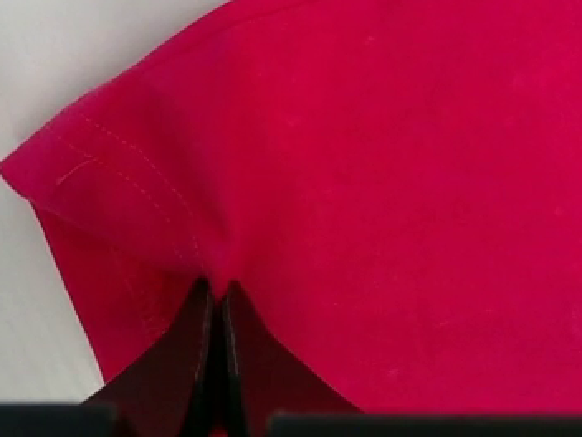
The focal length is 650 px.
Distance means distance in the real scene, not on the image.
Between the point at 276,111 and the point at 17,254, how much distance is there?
0.07 metres

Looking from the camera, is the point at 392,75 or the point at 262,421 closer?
the point at 262,421

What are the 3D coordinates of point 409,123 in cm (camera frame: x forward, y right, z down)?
(15.2, 2.7, -2.2)

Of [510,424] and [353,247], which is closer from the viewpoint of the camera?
[510,424]

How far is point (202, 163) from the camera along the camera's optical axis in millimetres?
149

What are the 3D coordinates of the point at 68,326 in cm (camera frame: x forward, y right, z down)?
(15.5, -5.4, 2.7)

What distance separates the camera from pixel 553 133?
15.3 centimetres

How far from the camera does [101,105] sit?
147mm

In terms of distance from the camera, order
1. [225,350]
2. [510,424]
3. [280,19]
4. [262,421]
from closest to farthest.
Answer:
[510,424] → [262,421] → [225,350] → [280,19]

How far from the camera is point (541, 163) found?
0.15m

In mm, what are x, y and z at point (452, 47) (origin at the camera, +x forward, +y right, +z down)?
(150, 36, -39)

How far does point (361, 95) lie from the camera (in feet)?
0.49

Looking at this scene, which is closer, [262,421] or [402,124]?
[262,421]

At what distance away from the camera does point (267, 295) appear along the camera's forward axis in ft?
0.50

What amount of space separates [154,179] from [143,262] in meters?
0.02

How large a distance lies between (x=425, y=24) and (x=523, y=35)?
0.02 meters

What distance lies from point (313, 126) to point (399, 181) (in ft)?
0.08

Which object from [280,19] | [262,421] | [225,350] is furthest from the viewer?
[280,19]

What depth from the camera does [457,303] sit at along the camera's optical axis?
156 millimetres

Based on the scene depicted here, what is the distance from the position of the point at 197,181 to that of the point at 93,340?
46mm

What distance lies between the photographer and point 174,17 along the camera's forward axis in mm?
150

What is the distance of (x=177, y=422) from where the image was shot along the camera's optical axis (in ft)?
0.23
